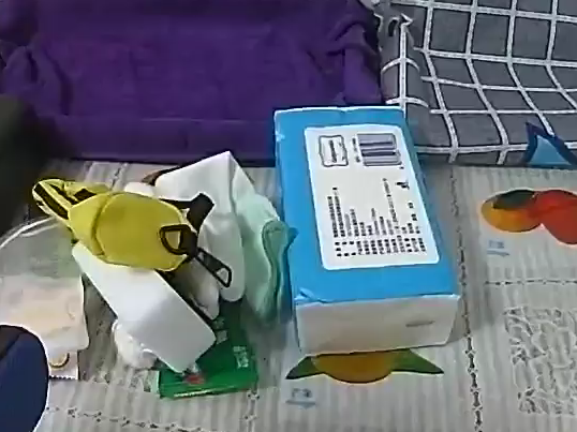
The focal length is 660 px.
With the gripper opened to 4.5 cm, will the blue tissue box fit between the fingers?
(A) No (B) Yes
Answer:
(A)
